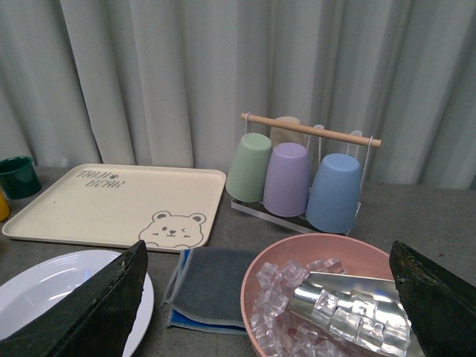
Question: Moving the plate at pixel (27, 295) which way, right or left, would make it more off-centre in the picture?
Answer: left

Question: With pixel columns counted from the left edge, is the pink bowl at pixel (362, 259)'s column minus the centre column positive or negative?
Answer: positive

